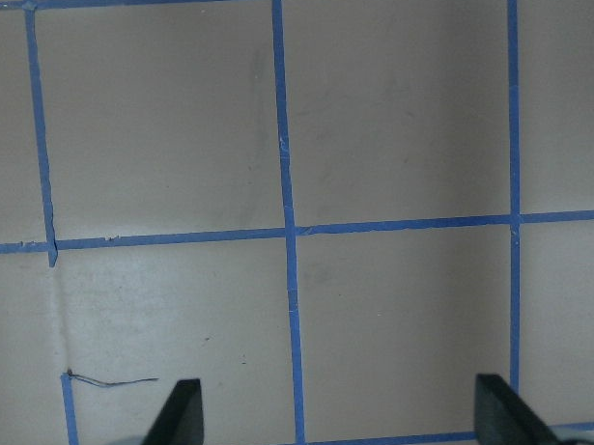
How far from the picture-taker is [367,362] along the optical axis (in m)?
0.487

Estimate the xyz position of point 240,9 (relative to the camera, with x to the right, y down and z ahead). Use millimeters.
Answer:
(-55, -210, 443)

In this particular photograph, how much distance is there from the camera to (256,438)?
49.4 centimetres

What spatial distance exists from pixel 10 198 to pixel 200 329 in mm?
236

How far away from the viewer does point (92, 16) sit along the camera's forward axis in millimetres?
440

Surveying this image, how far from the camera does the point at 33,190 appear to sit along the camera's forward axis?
0.458 metres

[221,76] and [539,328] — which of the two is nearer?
[221,76]

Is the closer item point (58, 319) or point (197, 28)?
point (197, 28)

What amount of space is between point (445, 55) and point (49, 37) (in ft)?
1.288

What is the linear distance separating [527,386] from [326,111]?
0.375m

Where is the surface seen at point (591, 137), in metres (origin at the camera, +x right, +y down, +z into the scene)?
(0.308, -0.089, 0.465)

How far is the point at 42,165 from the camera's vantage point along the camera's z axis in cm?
45.6

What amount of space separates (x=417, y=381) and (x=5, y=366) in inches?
17.48

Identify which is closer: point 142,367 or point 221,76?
point 221,76

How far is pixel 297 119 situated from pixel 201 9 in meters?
0.142

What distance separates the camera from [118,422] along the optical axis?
48.8 cm

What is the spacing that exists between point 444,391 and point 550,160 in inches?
10.74

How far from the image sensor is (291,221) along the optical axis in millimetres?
468

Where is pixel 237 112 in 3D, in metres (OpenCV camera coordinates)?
(-0.060, -0.111, 0.454)

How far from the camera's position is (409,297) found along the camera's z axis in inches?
18.89

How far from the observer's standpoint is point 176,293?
47.4 cm
